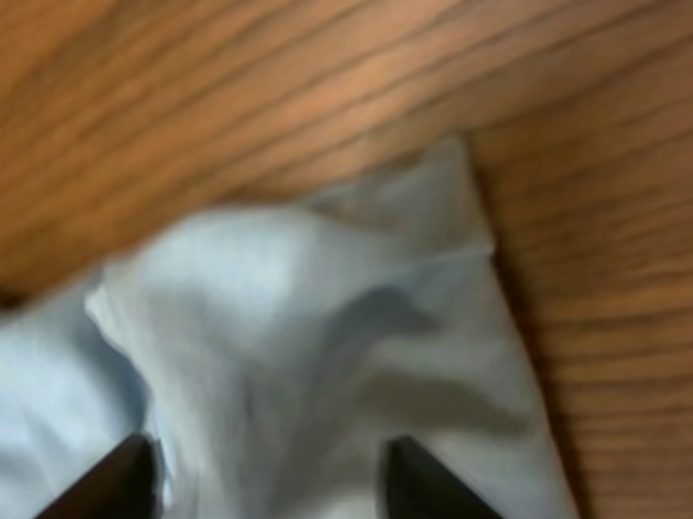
Question: Determine if the end effector, advanced 1in along its pointing direction, would still be short of the cloth at (291,337). True or false?
Answer: True

